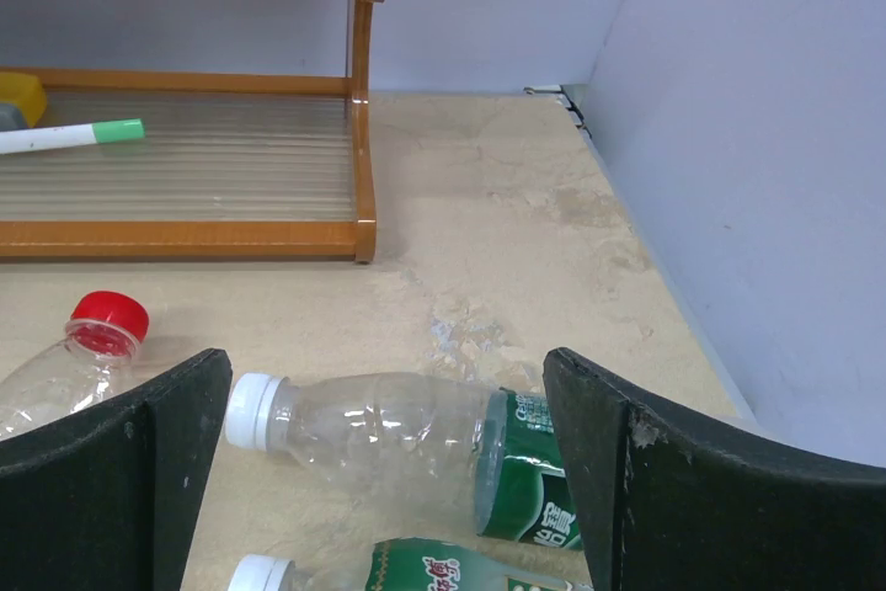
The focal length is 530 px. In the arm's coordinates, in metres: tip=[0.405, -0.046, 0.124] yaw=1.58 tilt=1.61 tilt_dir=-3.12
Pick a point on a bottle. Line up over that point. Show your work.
Bottle: pixel (433, 446)
Spot straight below the gripper: (375, 475)
Gap right in the picture ≈ 0.021 m
Gap up in the picture ≈ 0.004 m
Picture right, in the arm's axes = (cos(yaw), sin(yaw)) = (cos(1.58), sin(1.58)) = (-0.009, 1.000)
Picture up, in the arm's axes = (-sin(yaw), cos(yaw)) = (-1.000, -0.009)
Move = gap right · picture right + gap up · picture up = 0.021 · (-0.009, 1.000) + 0.004 · (-1.000, -0.009) = (-0.004, 0.021) m
New position = tip + move = (0.405, -0.046) + (-0.004, 0.021) = (0.401, -0.025) m
Distance to move = √((-0.004)² + 0.021²) = 0.021 m
Lined up to begin with (within 0.02 m)? 0.021 ≥ 0.02, so no
